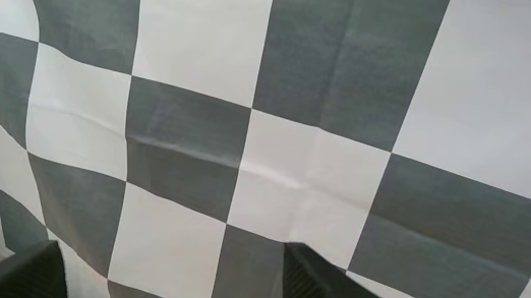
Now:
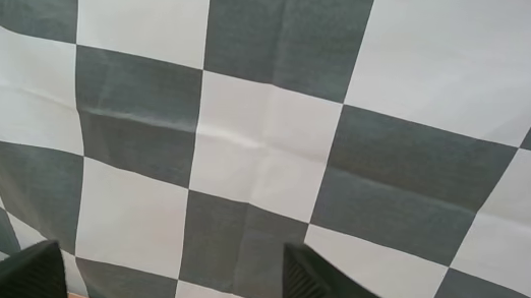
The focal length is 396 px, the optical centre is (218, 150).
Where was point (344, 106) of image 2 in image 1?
[392, 155]
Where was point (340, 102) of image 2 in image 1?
[388, 150]
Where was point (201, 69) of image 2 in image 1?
[250, 108]
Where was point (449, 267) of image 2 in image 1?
out of view
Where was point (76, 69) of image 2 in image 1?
[129, 99]
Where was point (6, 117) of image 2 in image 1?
[58, 138]
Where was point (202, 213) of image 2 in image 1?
[238, 248]
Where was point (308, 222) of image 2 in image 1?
[346, 268]
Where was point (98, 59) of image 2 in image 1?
[150, 90]
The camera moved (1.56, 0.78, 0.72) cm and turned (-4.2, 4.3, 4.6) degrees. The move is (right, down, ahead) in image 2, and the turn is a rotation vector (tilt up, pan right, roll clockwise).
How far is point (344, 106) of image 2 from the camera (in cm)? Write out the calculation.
In image 1: (392, 155)
Lens distortion: small
With the camera's turn undone = (392, 155) rotated by (4.2, -4.3, -4.6) degrees = (357, 114)
Disparity in x = 357 - 344 = 13 px
Pixels from centre = 357 - 218 = 139 px
Depth = (focal length * move right - pixels from centre * move ahead) / disparity = (396 * 1.56 - 139 * 0.72) / 13 = (617.76 - 100.08) / 13 = 517.68 / 13 = 39.8 cm
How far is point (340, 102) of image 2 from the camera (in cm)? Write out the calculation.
In image 1: (388, 150)
Lens distortion: small
With the camera's turn undone = (388, 150) rotated by (4.2, -4.3, -4.6) degrees = (353, 109)
Disparity in x = 353 - 340 = 13 px
Pixels from centre = 353 - 218 = 135 px
Depth = (focal length * move right - pixels from centre * move ahead) / disparity = (396 * 1.56 - 135 * 0.72) / 13 = (617.76 - 97.2) / 13 = 520.56 / 13 = 40.0 cm
